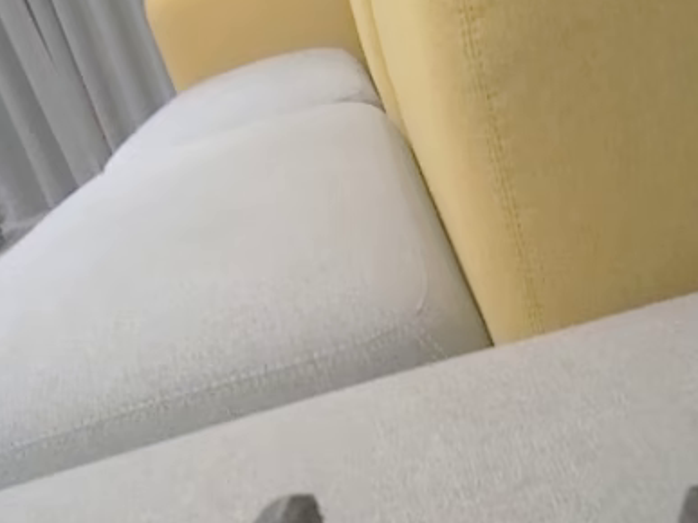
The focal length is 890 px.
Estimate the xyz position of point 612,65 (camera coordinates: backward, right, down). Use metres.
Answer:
(-0.521, 0.150, -0.110)

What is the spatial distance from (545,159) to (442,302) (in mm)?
175

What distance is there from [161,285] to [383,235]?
0.194 metres

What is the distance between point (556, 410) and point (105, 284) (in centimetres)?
56.5

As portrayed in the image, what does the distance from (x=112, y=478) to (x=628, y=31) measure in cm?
36.6

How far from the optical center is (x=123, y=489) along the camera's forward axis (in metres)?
0.421

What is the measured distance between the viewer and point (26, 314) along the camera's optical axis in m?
0.832

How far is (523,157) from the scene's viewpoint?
54.9 cm

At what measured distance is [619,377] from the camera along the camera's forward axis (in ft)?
1.241

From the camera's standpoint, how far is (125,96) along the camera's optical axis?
3.834 metres

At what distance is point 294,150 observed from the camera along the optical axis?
1253mm

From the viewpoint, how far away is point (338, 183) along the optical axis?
3.317ft

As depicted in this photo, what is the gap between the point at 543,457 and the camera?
32.8 centimetres

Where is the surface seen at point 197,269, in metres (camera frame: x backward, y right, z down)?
(-0.794, -0.126, 0.010)

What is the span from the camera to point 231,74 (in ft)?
8.993

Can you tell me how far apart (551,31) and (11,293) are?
620 millimetres

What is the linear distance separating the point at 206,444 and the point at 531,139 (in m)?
0.260

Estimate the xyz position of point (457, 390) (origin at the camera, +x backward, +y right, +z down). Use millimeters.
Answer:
(-415, 50, 60)
